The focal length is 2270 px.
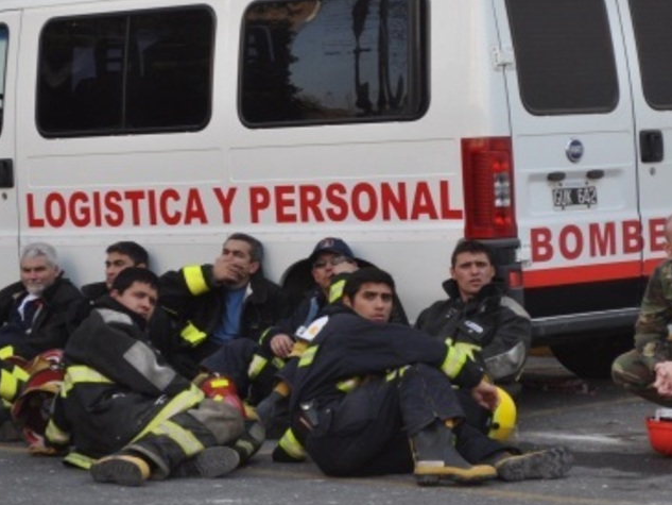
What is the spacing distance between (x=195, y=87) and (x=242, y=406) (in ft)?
8.35

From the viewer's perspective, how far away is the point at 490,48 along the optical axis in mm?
10766

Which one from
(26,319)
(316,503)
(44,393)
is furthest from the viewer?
(26,319)

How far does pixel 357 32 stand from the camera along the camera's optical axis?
11.1 metres

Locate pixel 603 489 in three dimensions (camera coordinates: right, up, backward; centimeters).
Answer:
(104, -92, -883)

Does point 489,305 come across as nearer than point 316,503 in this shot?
No

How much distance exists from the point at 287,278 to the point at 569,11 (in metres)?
1.96

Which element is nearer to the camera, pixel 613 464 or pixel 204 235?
pixel 613 464

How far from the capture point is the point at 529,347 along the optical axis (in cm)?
1051

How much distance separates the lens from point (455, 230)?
10.8 m

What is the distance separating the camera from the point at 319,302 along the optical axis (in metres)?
11.2

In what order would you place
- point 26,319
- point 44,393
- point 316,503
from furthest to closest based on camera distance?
point 26,319 → point 44,393 → point 316,503

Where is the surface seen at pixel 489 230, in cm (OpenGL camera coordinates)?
(73, 11, -1072)

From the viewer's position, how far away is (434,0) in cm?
1086

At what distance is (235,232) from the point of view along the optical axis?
11.7m

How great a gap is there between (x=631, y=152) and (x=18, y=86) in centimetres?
350

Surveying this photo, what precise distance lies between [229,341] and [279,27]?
1.62m

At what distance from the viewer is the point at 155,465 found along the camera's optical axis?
9.21m

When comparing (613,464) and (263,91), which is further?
(263,91)

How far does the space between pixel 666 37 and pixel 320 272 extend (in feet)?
7.40

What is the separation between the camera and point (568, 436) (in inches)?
413

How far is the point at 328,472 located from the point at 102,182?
3.31m

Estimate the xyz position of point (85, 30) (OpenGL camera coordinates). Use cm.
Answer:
(-136, 121, -1232)
